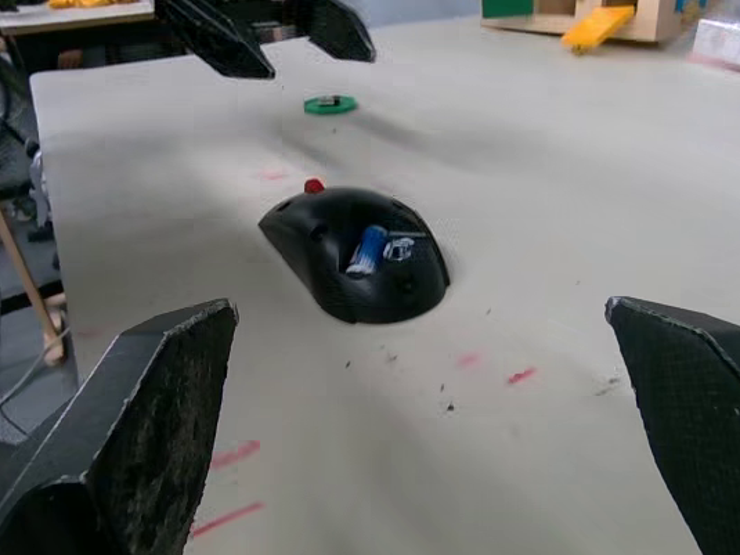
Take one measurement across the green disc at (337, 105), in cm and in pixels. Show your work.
Real span ≈ 4.7 cm
Endpoints: (304, 105), (357, 105)
Span in pixels = 357 - 304 = 53 px
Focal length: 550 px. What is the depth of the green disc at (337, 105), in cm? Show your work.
Distance = focal length · real span / span in pixels = 550 · 4.7 / 53 = 48.8 cm
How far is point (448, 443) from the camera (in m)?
0.162
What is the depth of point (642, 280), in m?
0.229
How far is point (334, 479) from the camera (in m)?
0.154
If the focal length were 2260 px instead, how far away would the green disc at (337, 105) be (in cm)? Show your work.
Distance = focal length · real span / span in pixels = 2260 · 4.7 / 53 = 200.4 cm
